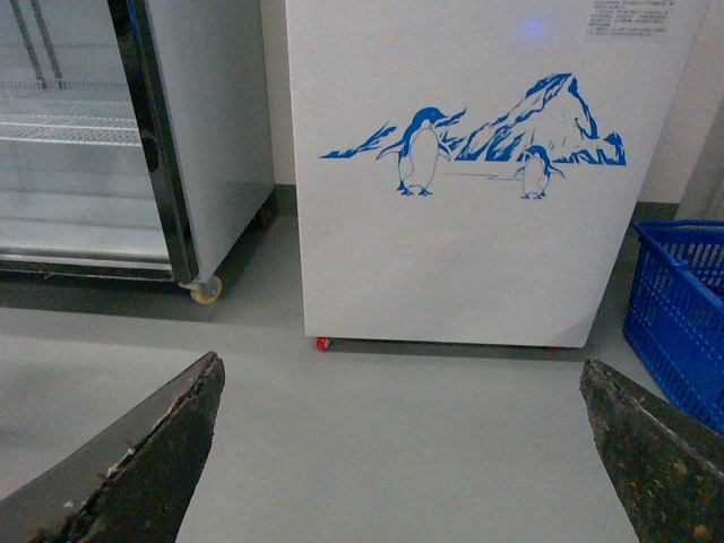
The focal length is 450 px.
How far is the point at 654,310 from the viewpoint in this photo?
2.632 feet

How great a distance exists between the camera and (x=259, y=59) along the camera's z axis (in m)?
1.065

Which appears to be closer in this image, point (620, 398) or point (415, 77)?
point (620, 398)

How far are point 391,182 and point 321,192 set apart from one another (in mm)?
106

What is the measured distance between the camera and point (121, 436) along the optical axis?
0.071 m

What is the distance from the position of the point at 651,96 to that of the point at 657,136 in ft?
0.180

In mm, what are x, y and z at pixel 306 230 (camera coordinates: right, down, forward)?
(-88, -76, 717)

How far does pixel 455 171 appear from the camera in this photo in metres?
0.644

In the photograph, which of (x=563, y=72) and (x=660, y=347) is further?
(x=660, y=347)

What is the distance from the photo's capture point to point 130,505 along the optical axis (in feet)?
0.222

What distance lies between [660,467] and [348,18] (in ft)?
1.975

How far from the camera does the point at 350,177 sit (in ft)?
2.166

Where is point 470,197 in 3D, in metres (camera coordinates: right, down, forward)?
(0.160, -0.119, 0.663)

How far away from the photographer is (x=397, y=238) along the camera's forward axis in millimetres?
709

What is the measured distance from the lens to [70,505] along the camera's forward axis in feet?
0.193

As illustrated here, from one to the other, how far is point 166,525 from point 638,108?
0.696 m
